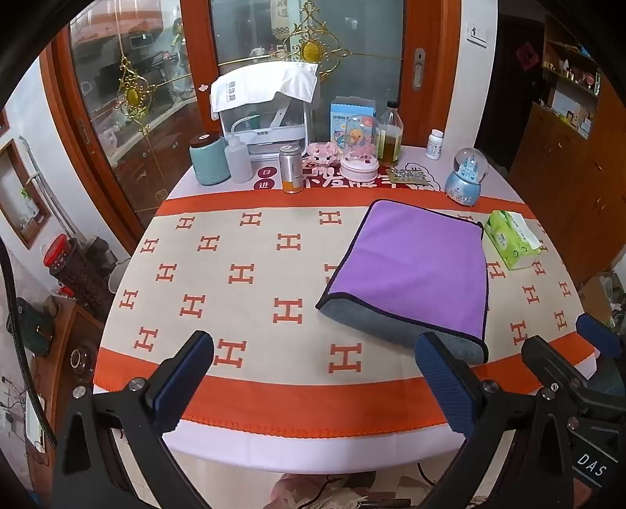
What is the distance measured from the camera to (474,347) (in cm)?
29.8

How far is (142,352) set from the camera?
33.1 centimetres

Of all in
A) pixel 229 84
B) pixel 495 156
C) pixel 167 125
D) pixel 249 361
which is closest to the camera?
pixel 249 361

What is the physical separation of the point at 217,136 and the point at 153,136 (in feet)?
1.629

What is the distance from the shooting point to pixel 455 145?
0.746 meters

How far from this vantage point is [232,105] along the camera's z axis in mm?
511

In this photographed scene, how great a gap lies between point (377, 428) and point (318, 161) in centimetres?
60.3

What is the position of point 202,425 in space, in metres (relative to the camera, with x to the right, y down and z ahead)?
(-0.159, 0.232, 0.267)

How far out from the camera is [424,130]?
0.721 m

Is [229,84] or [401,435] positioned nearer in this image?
[401,435]

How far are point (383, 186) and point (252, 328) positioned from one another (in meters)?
0.469

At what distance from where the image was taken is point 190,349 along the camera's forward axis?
8.6 cm

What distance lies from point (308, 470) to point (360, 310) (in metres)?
0.251

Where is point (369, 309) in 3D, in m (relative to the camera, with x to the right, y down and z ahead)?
(0.091, 0.068, 0.366)

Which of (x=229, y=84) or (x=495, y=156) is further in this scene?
(x=495, y=156)

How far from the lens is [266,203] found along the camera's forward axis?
55.6 cm

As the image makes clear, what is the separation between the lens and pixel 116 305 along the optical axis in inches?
15.37

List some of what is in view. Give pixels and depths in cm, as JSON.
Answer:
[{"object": "purple towel", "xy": [419, 266], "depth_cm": 41.9}, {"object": "orange-and-cream H-patterned cloth", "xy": [243, 274], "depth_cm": 43.0}]
